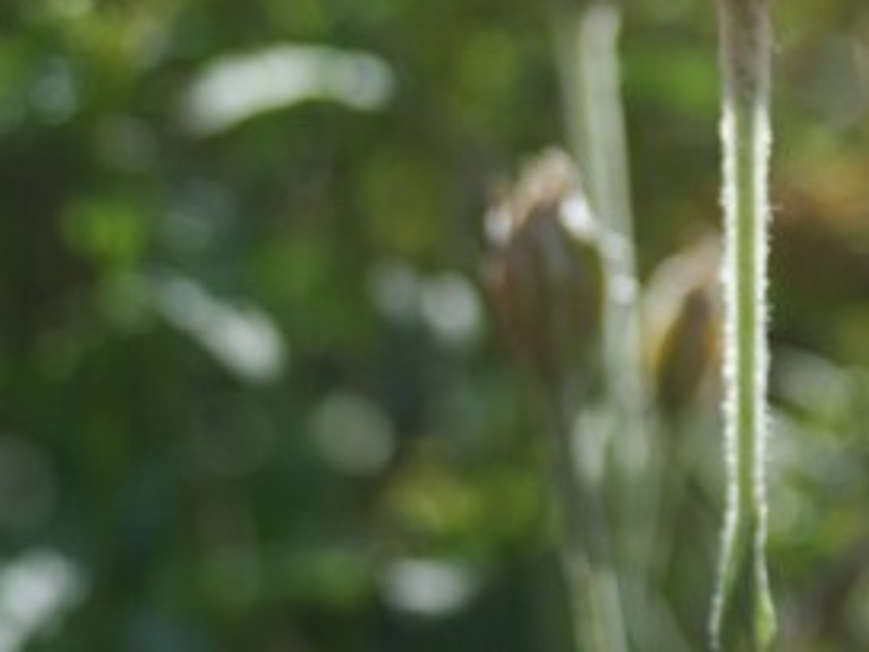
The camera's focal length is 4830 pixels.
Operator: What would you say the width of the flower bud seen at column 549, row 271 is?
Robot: 8 mm
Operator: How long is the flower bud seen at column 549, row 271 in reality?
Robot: 17 mm
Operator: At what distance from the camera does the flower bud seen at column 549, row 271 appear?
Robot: 354 mm
